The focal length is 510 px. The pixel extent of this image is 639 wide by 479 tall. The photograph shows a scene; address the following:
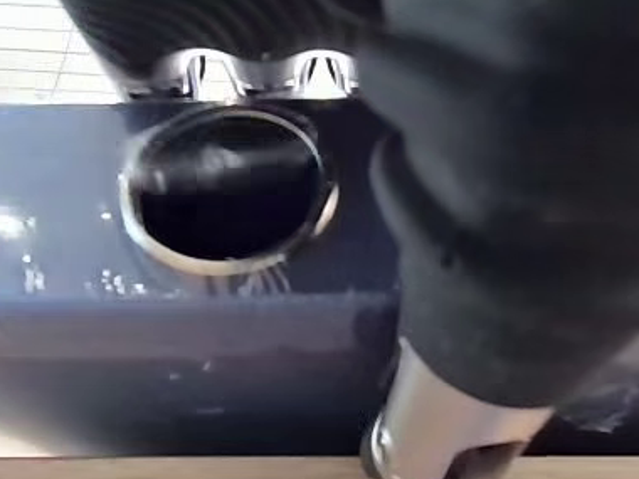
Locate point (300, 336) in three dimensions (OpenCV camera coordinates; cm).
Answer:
(-0.3, 1.8, 9.2)

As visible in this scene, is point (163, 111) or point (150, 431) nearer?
point (163, 111)

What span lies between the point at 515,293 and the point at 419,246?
0.042 ft

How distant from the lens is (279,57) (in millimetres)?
91

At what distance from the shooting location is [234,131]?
98 millimetres

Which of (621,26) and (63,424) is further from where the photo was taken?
(63,424)

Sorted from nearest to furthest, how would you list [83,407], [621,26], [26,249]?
[621,26] < [26,249] < [83,407]

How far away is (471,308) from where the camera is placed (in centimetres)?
6.3

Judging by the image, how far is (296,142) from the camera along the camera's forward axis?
9.5 cm

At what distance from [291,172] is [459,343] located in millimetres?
45

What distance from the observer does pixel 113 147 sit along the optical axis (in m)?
0.100

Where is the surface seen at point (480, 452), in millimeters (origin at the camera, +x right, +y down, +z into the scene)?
(27, 36, 81)

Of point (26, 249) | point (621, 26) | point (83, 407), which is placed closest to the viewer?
point (621, 26)

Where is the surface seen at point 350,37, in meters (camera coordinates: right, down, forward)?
(0.004, -0.026, 0.071)

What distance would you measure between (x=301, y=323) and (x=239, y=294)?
1.2 cm

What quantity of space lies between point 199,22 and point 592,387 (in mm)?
94

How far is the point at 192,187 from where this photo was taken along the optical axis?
3.72 inches

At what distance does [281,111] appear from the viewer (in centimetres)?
10.0

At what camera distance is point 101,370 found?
3.99 inches

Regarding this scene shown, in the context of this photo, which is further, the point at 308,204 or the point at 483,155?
the point at 308,204

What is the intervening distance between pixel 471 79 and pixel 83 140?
7.7 cm

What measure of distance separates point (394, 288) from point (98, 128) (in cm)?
6.3

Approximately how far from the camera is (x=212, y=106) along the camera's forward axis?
0.098m
